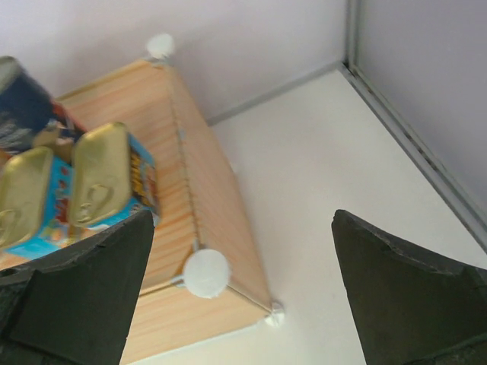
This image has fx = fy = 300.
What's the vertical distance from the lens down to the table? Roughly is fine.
53 cm

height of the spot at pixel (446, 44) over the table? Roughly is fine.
19 cm

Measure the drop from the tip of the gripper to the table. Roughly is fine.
39 cm

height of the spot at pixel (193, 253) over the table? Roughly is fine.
31 cm

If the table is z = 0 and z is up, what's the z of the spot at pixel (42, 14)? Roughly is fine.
34 cm

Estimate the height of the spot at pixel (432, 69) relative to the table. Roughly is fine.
14 cm

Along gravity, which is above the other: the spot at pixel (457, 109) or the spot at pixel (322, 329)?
The spot at pixel (457, 109)

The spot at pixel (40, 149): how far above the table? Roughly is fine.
35 cm

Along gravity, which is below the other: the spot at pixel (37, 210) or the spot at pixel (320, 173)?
The spot at pixel (320, 173)

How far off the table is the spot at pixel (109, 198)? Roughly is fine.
35 cm

